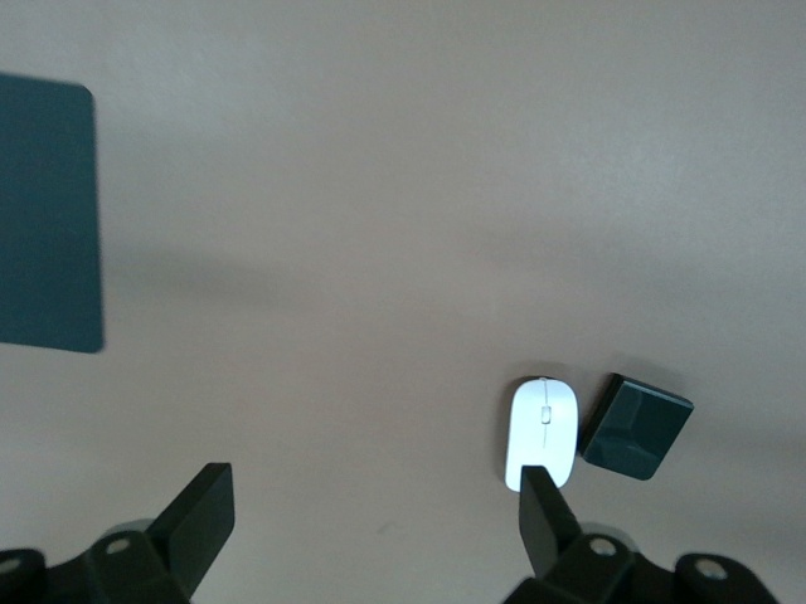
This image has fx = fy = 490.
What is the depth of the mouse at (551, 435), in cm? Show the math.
Actual size ≈ 5.9 cm
Edges: (507, 432), (576, 438)
Apparent size = √((576 − 507)² + (438 − 432)²) = 69 px
Distance = focal length × actual size / apparent size = 490 × 5.9 / 69 = 41.9 cm
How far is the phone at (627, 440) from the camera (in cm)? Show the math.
Actual size ≈ 8.3 cm
Edges: (613, 471), (652, 388)
Apparent size = √((652 − 613)² + (471 − 388)²) = 92 px
Distance = focal length × actual size / apparent size = 490 × 8.3 / 92 = 44.2 cm
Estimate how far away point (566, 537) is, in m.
0.11
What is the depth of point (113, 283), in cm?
38.8
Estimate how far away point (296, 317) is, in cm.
40.1
